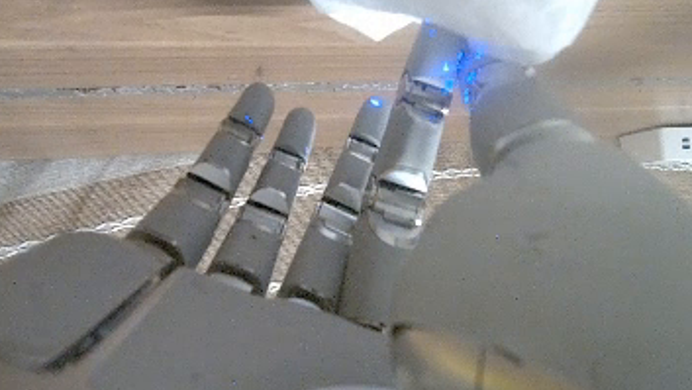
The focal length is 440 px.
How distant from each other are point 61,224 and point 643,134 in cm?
76.0

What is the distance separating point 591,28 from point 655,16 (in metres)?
0.032

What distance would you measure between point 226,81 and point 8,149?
1.046 feet

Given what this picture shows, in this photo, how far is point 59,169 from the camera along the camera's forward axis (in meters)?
0.528

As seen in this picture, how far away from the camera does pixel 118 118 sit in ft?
1.185

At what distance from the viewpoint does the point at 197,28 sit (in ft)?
0.691

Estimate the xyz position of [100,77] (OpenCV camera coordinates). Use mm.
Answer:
(-150, -66, 265)

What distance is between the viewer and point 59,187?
52.8 centimetres

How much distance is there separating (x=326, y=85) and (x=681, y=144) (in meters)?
0.534

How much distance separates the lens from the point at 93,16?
19.3cm

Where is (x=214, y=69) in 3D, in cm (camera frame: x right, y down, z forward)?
(-8.1, -7.1, 26.8)

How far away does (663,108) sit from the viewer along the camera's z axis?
493mm

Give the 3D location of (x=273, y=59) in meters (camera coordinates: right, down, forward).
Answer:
(-0.044, -0.074, 0.260)

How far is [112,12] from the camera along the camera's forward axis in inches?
7.51

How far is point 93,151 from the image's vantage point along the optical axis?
1.627 feet

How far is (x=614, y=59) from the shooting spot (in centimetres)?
30.9
